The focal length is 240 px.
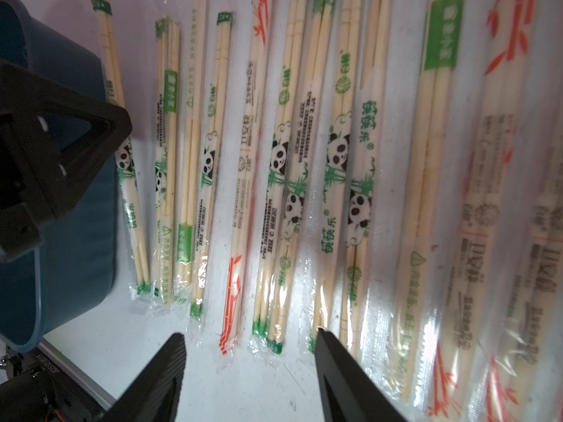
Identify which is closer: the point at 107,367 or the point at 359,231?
the point at 359,231

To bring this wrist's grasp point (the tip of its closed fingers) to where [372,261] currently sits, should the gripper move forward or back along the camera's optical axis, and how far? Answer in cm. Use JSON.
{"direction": "forward", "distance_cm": 4.1}

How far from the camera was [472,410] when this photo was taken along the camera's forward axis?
0.12 m

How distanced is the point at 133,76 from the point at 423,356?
0.879 ft

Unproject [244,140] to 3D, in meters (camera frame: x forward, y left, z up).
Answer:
(0.153, 0.025, 0.043)

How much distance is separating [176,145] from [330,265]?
0.14 meters

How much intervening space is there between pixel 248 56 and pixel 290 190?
84 millimetres

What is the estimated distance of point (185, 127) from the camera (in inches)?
6.60

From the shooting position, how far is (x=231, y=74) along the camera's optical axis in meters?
0.15

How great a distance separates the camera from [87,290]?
18.8 cm

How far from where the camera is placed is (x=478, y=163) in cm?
11.6

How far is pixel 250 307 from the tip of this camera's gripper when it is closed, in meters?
0.07

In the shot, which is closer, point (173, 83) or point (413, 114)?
point (413, 114)

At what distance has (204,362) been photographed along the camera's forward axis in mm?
183

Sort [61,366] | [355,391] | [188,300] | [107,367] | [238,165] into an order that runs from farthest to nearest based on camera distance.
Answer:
[61,366], [107,367], [188,300], [238,165], [355,391]

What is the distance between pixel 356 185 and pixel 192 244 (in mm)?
123

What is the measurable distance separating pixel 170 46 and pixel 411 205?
0.19 m

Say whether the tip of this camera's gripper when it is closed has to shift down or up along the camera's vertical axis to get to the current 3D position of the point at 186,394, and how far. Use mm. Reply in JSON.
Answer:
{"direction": "down", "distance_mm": 95}

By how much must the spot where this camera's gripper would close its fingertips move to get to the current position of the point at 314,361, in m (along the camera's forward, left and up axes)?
(0.057, -0.030, -0.038)

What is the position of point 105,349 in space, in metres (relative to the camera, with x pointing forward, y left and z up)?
(0.231, 0.187, -0.137)

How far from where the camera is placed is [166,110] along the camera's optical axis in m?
0.17

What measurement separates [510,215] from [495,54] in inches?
2.52

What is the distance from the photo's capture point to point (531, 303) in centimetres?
11.4

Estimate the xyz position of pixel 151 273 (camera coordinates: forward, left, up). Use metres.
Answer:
(0.196, 0.114, -0.051)

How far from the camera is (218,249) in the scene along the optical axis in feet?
0.56

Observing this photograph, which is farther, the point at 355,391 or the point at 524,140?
the point at 524,140

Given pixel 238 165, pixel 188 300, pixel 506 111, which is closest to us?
pixel 506 111
